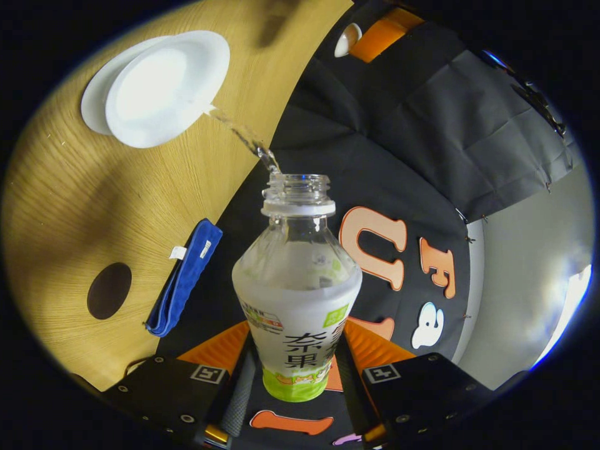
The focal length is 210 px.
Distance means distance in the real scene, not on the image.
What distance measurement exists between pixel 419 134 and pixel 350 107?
1.066 feet

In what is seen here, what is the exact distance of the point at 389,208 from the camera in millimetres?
698

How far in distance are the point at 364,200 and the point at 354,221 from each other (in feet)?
0.327

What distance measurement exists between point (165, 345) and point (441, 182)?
4.371 feet

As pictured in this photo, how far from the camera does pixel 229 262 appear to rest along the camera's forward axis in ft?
1.639

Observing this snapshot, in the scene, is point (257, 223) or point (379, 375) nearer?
point (379, 375)

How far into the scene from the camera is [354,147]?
710mm

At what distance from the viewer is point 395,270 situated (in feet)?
2.019

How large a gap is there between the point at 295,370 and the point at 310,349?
2.8cm

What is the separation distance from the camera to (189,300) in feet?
1.386

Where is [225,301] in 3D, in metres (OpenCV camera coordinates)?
(-0.184, 0.215, 0.445)

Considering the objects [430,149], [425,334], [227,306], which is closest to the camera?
[227,306]

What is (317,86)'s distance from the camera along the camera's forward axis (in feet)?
2.135

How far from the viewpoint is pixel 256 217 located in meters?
0.587

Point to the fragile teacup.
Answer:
(164, 84)

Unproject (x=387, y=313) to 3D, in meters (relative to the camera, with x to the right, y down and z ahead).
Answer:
(0.281, 0.314, 0.539)

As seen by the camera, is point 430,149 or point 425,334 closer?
point 425,334

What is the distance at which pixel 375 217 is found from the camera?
0.671 meters
